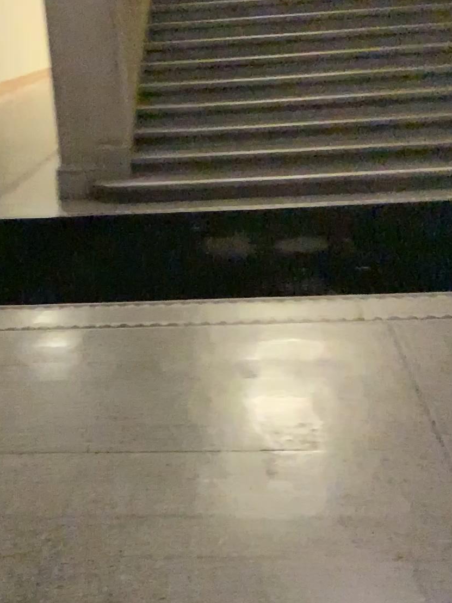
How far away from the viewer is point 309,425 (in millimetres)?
3085

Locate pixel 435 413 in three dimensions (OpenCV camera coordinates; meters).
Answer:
(0.74, 0.40, 3.13)

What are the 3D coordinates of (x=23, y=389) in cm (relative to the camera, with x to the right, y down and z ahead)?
(-82, 36, 346)

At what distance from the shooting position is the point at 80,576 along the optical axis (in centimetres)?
230

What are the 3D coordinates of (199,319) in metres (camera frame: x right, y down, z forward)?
(-0.13, 0.09, 4.16)

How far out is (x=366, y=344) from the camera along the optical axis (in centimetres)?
376

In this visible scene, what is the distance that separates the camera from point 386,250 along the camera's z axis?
5.00 m

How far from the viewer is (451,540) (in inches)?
95.5

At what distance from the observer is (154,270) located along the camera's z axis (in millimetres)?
4876

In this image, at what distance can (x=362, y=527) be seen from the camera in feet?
8.16

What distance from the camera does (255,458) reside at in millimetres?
2881

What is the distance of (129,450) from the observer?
9.71 feet
